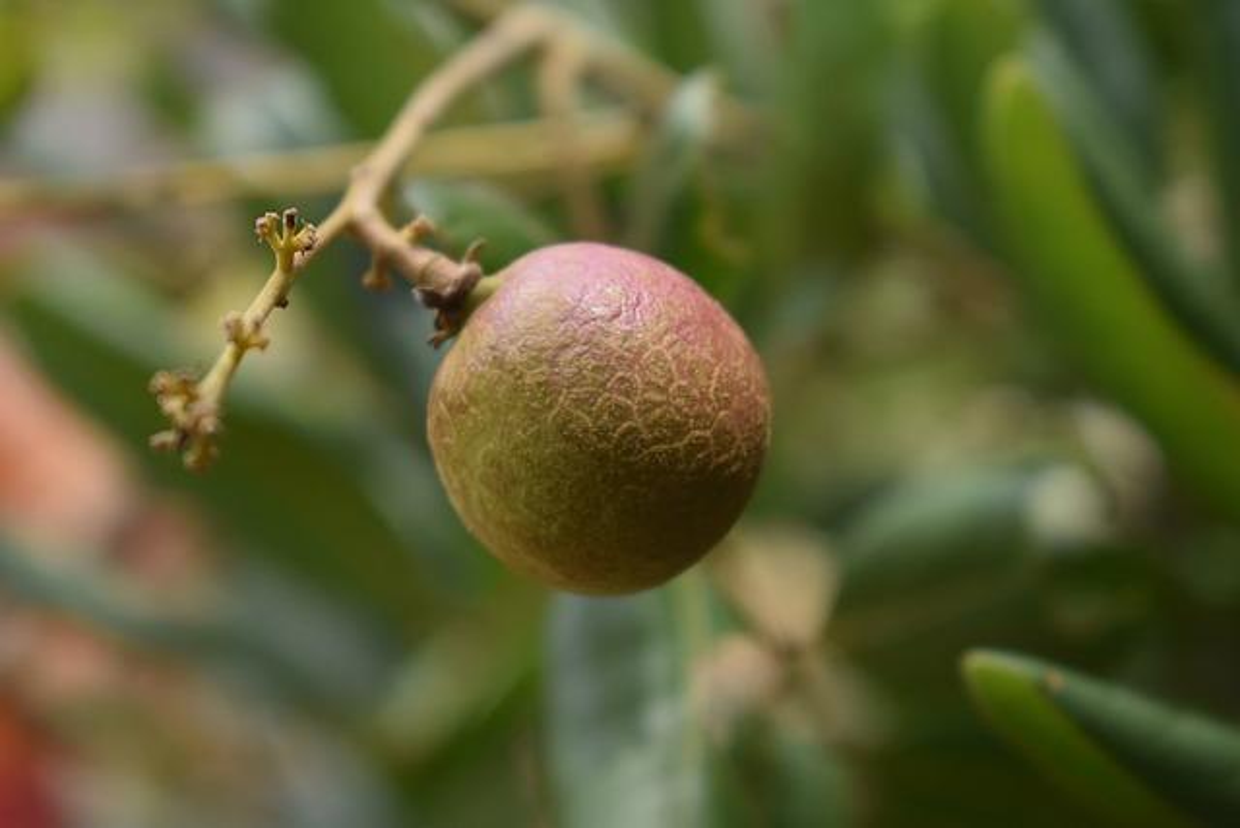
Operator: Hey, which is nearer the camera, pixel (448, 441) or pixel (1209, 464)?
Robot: Pixel (448, 441).
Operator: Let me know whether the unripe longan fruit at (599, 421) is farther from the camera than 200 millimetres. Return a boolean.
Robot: False
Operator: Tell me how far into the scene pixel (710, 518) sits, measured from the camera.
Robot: About 159 millimetres.
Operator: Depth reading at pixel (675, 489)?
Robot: About 156 millimetres.
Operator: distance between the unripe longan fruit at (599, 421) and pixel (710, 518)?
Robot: About 11 millimetres.
